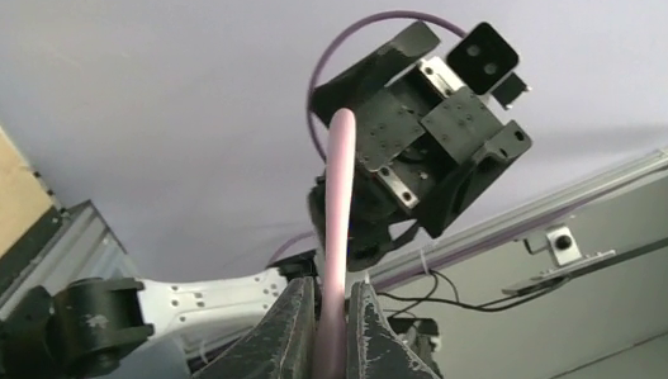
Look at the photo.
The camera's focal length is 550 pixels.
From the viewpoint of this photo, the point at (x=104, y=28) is 71.5 cm away.
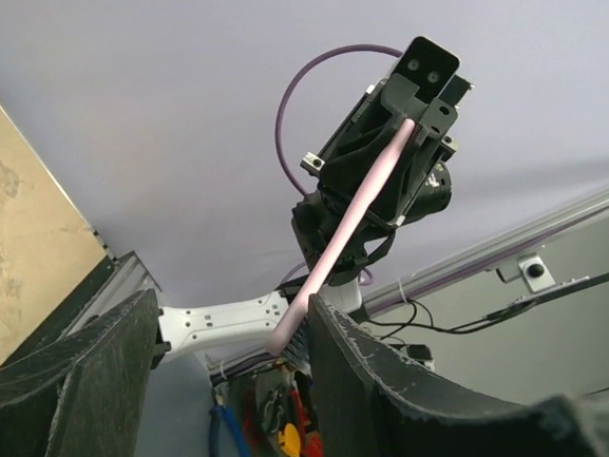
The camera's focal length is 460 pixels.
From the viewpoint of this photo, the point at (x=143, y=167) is 78.0 cm away.
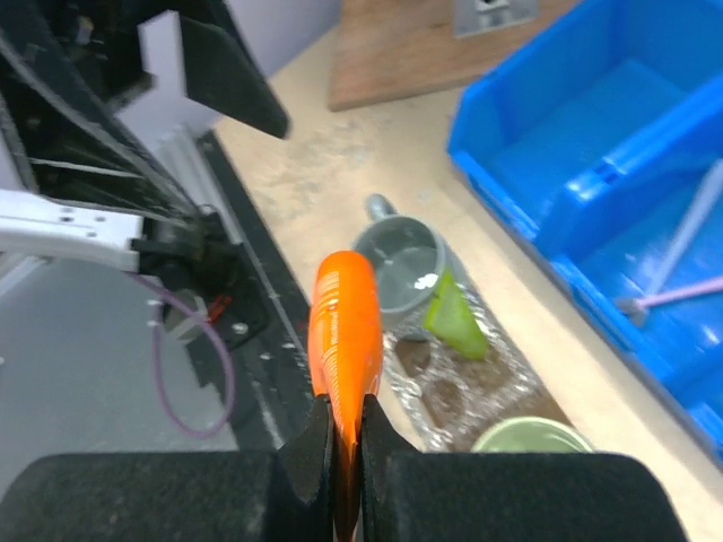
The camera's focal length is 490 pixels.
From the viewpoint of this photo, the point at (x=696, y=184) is 45.8 cm away.
